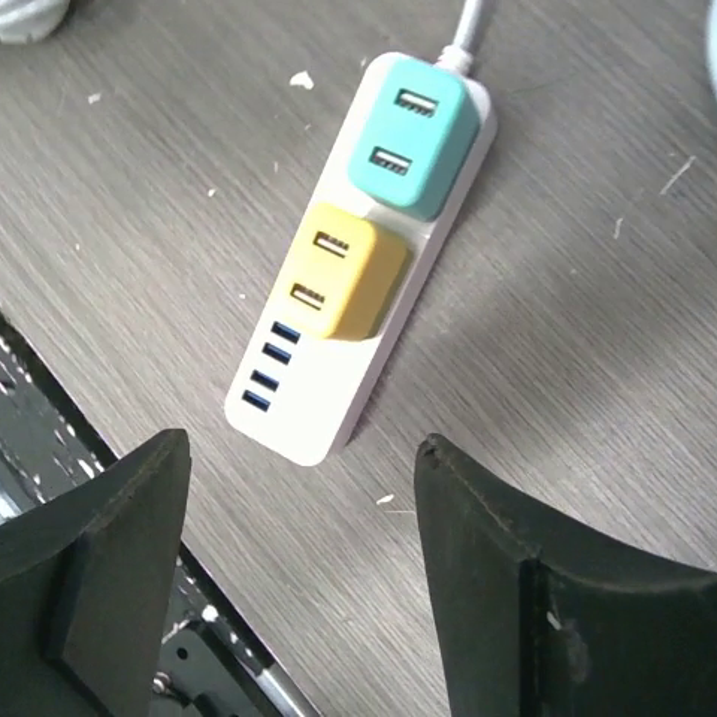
**i wonder if the teal plug at column 421, row 127 is wider than 0.79 inches
Yes or no?**
yes

**What is the depth value of the yellow plug at column 347, row 260? A rough figure will do. Don't use digits.**
eight inches

**Along the viewing direction, how far away is the white socket strip? A rough figure will do. Don't use digits.**
ten inches

